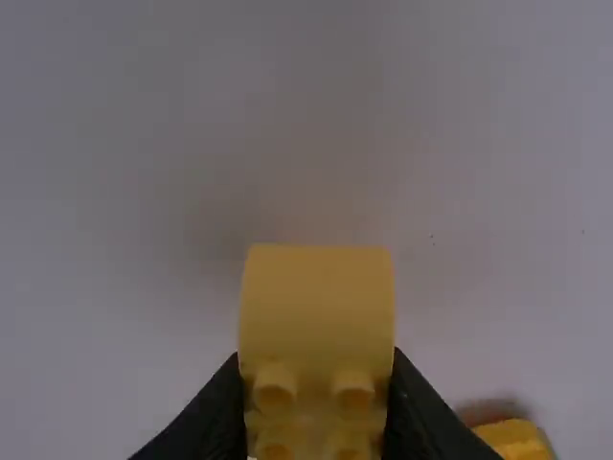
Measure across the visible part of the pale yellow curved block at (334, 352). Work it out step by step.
True span ~ 3.3 cm
Endpoints: (238, 352), (393, 352)
Span in pixels = 393 - 238 = 155 px
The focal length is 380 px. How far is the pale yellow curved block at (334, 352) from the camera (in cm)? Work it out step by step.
Depth = focal length * true span / span in pixels = 380 * 3.3 / 155 = 8.1 cm
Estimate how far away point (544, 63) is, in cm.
9.3
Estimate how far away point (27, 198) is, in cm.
10.7
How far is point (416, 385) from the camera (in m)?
0.07
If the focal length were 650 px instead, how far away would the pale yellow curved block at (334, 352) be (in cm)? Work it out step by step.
Depth = focal length * true span / span in pixels = 650 * 3.3 / 155 = 13.8 cm
